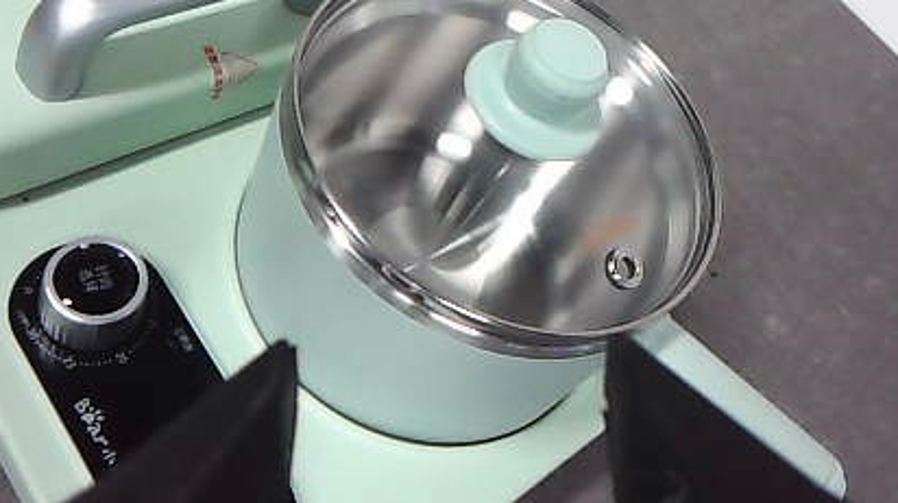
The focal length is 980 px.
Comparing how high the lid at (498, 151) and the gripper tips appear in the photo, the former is higher.
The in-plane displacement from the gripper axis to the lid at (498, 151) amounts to 1.6 cm right and 5.0 cm down.
